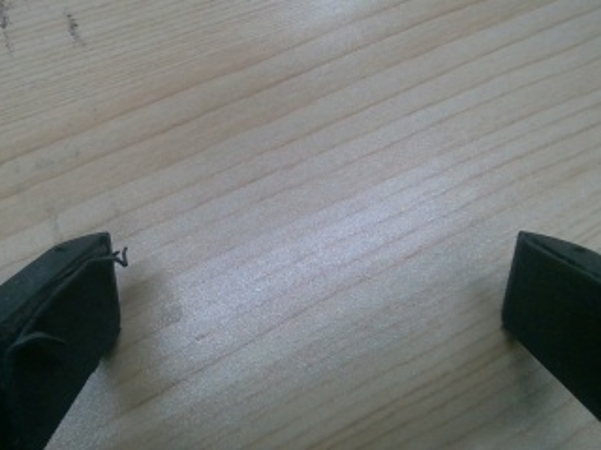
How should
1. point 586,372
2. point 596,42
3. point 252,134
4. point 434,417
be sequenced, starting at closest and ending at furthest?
point 586,372 → point 434,417 → point 252,134 → point 596,42

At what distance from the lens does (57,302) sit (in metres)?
0.06

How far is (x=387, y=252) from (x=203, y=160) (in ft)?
0.19

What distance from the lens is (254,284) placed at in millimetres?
104

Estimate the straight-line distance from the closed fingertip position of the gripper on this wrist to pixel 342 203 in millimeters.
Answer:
18

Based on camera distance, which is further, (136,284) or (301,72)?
(301,72)

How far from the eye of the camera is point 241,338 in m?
0.10

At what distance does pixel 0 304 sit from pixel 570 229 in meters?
0.13

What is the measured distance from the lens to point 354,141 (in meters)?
0.12

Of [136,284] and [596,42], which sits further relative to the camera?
[596,42]

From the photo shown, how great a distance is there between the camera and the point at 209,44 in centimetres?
13.0

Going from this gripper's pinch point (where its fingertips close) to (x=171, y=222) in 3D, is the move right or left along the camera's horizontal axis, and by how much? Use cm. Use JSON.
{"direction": "left", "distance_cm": 3.4}

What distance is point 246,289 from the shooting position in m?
0.10

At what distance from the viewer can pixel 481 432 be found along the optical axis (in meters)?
0.10

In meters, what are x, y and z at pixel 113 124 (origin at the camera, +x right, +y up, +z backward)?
(-0.056, 0.030, -0.117)

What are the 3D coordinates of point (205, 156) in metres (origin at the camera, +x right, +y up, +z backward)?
(-0.027, 0.020, -0.115)

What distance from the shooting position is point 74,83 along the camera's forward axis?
121mm

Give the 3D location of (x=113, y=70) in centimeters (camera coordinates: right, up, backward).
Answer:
(-5.9, 4.9, -12.4)

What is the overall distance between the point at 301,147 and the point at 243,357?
60 millimetres

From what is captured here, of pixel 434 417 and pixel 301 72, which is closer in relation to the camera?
pixel 434 417

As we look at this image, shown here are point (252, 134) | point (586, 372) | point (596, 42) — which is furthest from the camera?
point (596, 42)

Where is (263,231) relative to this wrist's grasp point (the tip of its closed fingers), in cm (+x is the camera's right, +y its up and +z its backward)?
(-1.0, 0.6, 0.5)

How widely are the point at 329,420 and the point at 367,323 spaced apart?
2.4cm

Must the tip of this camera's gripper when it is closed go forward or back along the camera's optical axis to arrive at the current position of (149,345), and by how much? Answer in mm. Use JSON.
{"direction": "back", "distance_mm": 18}

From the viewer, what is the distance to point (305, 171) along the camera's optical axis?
0.12m

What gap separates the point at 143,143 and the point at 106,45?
0.133 feet
